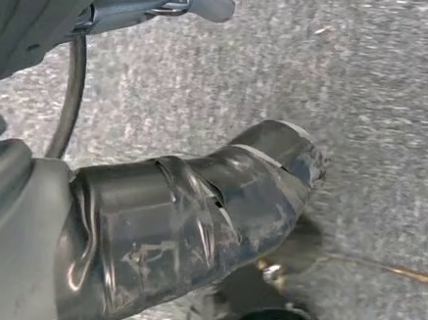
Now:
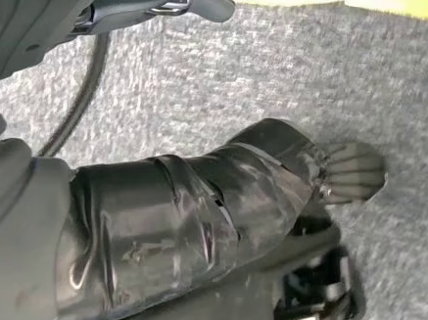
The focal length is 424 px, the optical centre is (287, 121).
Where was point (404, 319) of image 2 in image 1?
out of view
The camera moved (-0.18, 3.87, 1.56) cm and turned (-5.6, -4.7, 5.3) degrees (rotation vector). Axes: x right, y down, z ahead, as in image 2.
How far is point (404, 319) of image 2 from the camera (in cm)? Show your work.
Same point in image 1: out of view, so can't triangulate
Estimated depth ≈ 21.3 cm
